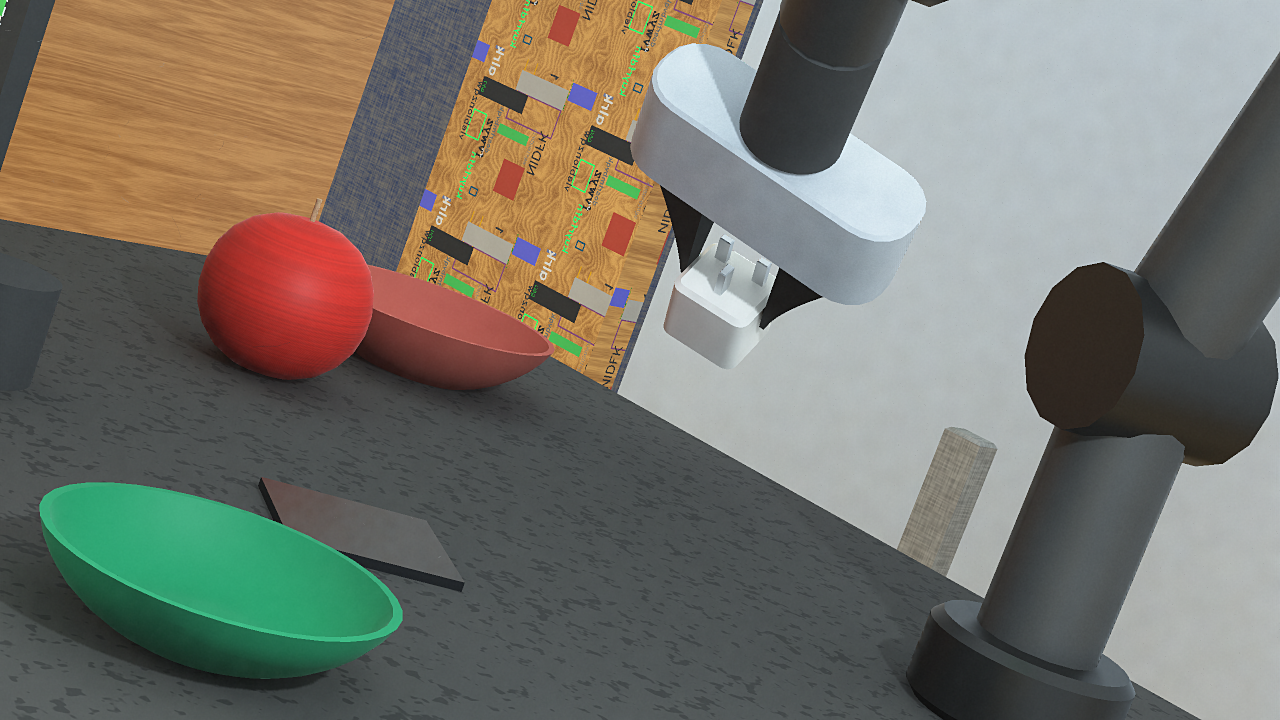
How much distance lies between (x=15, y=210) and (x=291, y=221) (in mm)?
362

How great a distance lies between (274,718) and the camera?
2.224 feet

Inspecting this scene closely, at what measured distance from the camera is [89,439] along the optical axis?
34.45 inches

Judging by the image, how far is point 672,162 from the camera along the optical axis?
3.662ft

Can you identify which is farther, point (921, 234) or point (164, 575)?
point (921, 234)

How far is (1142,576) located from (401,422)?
3209 millimetres

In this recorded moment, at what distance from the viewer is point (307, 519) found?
2.832 ft

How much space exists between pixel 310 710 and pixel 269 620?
5.5 centimetres

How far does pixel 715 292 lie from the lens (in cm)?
117.6

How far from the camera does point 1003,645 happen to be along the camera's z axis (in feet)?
3.02

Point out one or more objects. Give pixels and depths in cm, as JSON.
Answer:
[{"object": "plug", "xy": [720, 304], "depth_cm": 117.3}]

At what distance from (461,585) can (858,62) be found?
309 millimetres

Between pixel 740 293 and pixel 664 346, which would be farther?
pixel 664 346

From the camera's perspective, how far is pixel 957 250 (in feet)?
15.22

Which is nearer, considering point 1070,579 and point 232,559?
point 232,559

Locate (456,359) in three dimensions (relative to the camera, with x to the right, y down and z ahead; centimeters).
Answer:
(-8.6, 0.0, 113.7)

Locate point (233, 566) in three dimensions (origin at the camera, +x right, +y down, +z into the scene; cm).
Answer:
(-12.7, 6.5, 75.6)

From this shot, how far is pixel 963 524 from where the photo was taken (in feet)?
8.33
